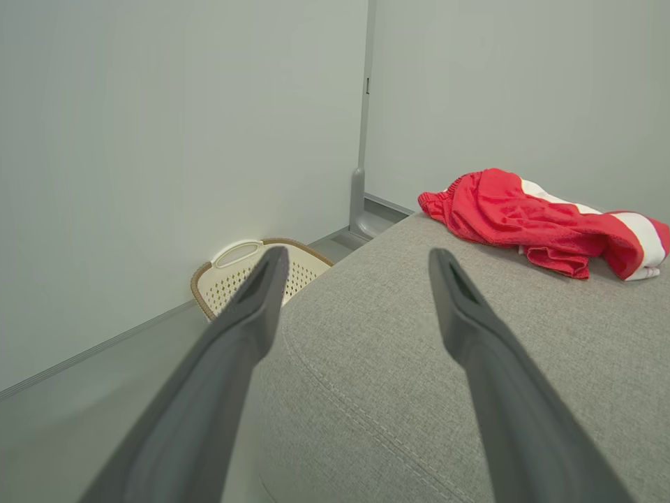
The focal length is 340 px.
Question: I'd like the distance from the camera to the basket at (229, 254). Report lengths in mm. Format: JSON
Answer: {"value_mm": 696}

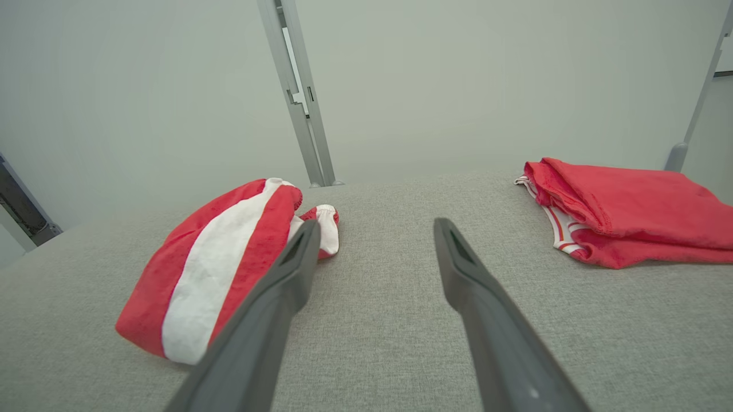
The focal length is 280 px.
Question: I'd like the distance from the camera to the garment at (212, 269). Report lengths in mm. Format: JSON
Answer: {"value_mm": 210}

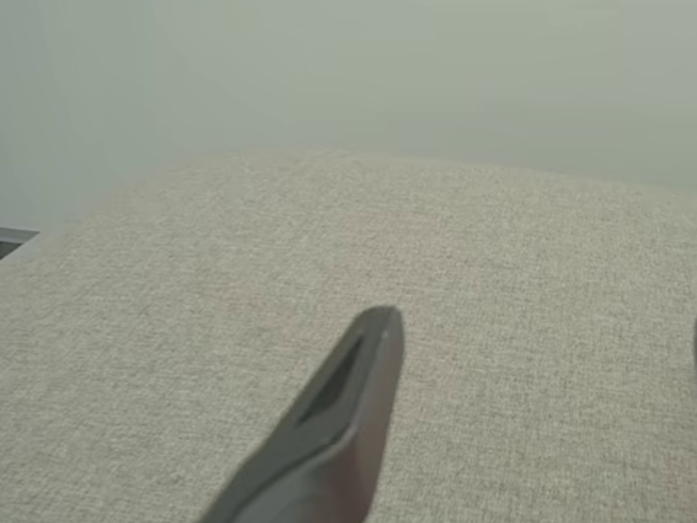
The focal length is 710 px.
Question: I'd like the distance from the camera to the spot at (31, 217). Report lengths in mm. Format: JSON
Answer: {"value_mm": 1012}

